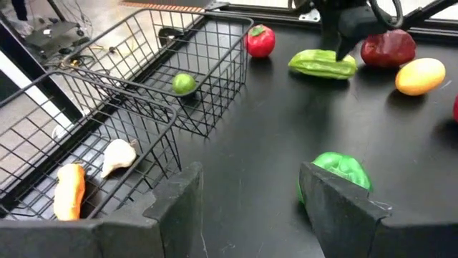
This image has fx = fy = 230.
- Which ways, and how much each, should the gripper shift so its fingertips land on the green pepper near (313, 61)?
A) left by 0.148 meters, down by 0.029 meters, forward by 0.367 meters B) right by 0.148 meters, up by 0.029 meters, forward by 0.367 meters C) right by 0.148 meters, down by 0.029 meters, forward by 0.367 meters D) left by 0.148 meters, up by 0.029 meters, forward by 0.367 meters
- B) right by 0.148 meters, up by 0.029 meters, forward by 0.367 meters
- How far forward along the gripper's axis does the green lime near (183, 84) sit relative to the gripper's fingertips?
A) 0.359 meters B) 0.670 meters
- A) 0.359 meters
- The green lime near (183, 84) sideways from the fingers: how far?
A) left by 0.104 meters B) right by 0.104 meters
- A) left by 0.104 meters
